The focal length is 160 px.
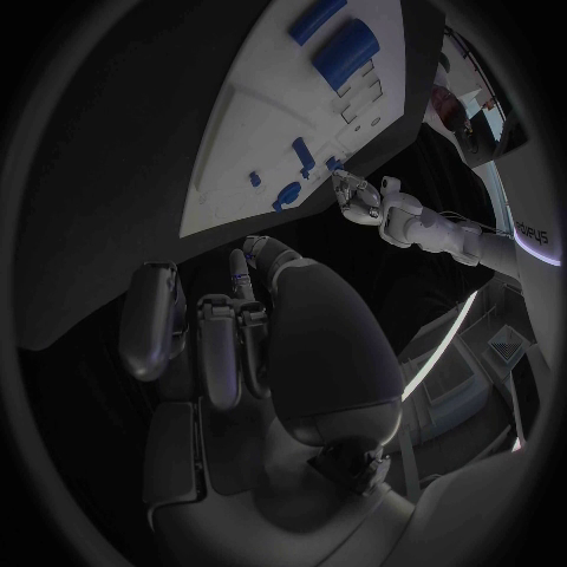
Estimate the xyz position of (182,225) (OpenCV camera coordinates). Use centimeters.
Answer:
(-15.6, -7.4, 21.8)

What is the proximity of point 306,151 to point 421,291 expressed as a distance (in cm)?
117.6

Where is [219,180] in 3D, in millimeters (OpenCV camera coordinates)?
(-75, -100, 169)

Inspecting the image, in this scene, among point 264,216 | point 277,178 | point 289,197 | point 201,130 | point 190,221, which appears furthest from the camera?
point 264,216

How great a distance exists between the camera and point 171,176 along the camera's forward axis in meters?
0.140

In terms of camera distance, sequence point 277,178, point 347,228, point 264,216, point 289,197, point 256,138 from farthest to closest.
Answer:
1. point 347,228
2. point 264,216
3. point 289,197
4. point 277,178
5. point 256,138

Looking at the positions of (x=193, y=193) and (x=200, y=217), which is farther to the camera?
(x=200, y=217)

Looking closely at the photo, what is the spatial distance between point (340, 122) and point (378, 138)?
0.237 m

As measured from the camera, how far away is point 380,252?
2.663 ft

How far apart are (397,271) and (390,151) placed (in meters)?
0.588

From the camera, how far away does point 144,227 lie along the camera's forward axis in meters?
0.166

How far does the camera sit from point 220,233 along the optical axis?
34.4cm

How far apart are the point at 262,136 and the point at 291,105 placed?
0.140 ft

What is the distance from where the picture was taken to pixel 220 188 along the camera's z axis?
0.598 ft

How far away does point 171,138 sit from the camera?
4.10 inches

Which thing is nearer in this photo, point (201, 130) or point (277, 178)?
point (201, 130)

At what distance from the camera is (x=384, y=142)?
13.91 inches

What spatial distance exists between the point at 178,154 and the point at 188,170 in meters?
0.026

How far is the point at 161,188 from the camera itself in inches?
5.55

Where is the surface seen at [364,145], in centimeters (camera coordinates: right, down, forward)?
(22.1, -29.0, 32.4)

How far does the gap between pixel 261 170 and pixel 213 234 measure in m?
0.179

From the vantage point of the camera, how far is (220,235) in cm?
35.6

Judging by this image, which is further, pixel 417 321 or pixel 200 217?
pixel 417 321
